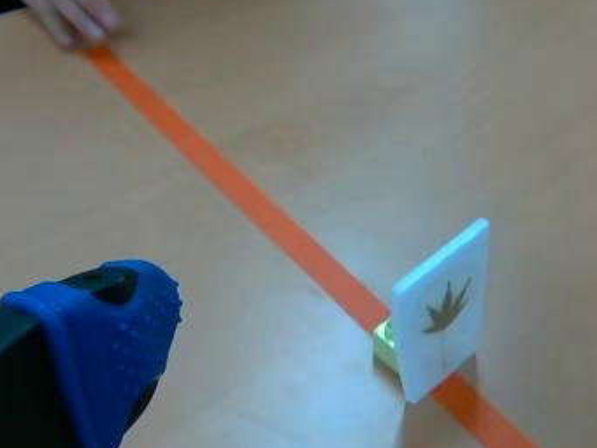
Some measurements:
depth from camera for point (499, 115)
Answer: 18.8 inches
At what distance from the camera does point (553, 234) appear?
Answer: 15.8 inches
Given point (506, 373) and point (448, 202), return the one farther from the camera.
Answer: point (448, 202)
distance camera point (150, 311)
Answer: 4.3 inches
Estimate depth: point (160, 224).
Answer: 16.6 inches
